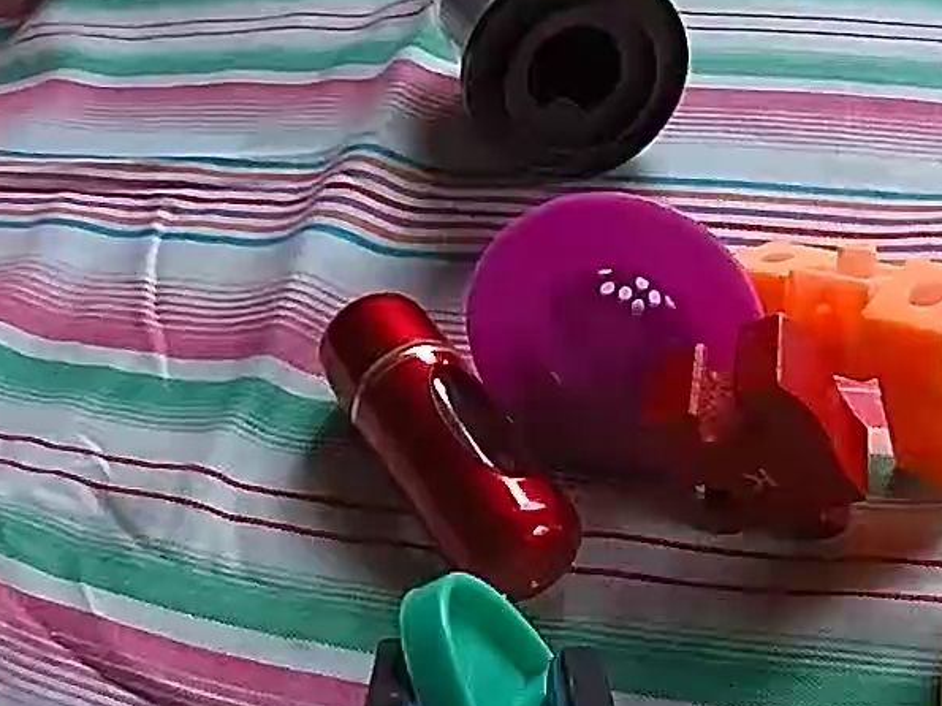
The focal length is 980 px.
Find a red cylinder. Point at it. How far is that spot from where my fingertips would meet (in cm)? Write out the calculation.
Where the fingertips would meet: at (490, 684), depth: about 12.9 cm
Red cylinder: at (493, 512), depth: about 17.0 cm
Ahead = object depth - fingertip depth = 17.0 - 12.9 = 4.1 cm
Right of the fingertips: about 0.1 cm
Down from the fingertips: about -2.0 cm
Distance = sqrt(ahead^2 + right^2 + down^2) = sqrt(4.1^2 + 0.1^2 + (-2.0)^2) = 4.6 cm
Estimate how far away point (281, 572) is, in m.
0.193
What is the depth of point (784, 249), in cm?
19.3
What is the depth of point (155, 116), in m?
0.298
